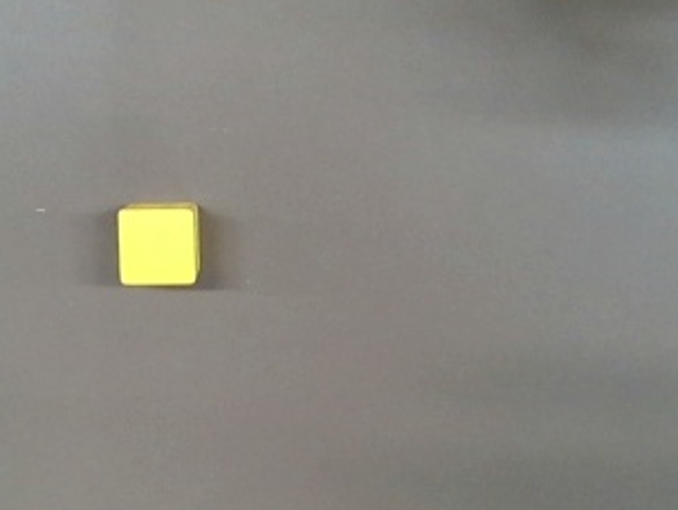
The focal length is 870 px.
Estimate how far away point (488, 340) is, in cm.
61.4
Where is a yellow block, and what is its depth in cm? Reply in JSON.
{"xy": [156, 234], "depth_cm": 56.5}
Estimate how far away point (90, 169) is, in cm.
60.8
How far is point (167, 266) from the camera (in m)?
0.568
